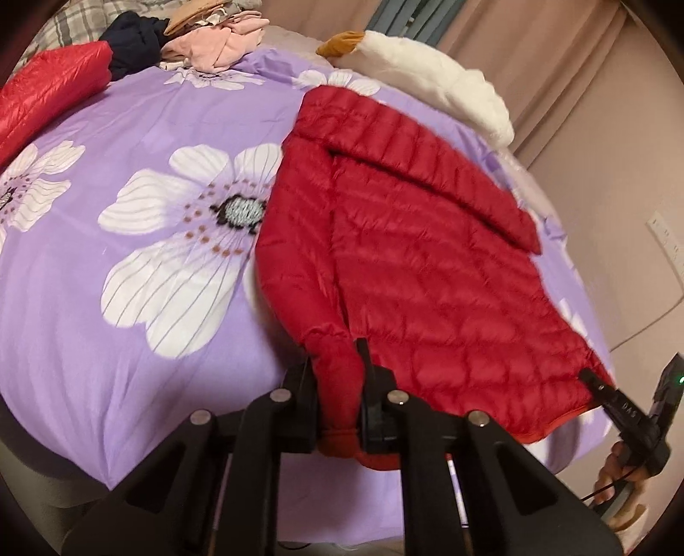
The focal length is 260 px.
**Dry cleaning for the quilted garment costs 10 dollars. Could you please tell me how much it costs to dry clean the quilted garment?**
Dry cleaning the quilted garment costs 10 dollars.

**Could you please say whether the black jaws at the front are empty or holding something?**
They are holding part of the red quilted garment.

**how far away is the white fluffy garment seen at column 440, row 81 from the camera in this shot**
51.1 cm

**Along the viewing direction, how far away is the point at column 501, row 234?**
32.4 cm

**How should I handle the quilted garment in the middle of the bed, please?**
Grip gently and avoid snagging the fabric.

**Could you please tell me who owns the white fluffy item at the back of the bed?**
Sorry, I can't tell from the photo.

